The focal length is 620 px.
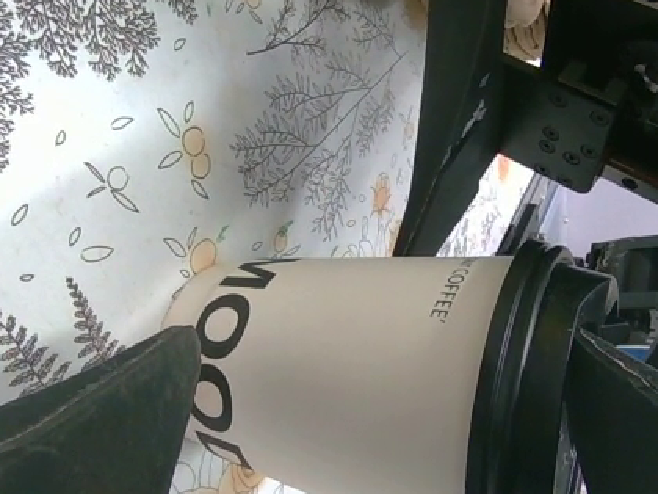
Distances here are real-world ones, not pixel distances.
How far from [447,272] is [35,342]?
0.107 meters

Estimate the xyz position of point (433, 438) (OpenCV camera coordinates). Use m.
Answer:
(0.025, 0.045, 0.142)

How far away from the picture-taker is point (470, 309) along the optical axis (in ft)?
0.508

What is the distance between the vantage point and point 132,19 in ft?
0.563

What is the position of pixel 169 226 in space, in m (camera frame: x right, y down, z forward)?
(-0.047, -0.006, 0.189)

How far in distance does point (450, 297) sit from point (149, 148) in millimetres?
94

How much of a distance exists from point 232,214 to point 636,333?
402mm

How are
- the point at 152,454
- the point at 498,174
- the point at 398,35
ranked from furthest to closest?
the point at 498,174, the point at 398,35, the point at 152,454

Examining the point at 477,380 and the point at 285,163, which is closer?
the point at 477,380

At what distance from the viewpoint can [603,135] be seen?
0.645 feet

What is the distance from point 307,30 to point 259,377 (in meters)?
0.144

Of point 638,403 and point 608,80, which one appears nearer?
point 638,403

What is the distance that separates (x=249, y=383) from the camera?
16.6 cm

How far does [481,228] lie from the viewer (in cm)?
47.5

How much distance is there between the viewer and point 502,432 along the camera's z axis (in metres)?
0.136

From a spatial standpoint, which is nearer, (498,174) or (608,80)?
(608,80)

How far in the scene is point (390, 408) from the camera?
0.150 meters

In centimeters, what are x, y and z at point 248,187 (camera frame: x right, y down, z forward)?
(-2.8, -2.1, 21.9)

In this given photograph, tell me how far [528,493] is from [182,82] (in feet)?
0.485

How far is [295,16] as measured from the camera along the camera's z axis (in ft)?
0.774

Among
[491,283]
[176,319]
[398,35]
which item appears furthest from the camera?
[398,35]

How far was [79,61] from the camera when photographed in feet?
0.520

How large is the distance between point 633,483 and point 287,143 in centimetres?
17.3
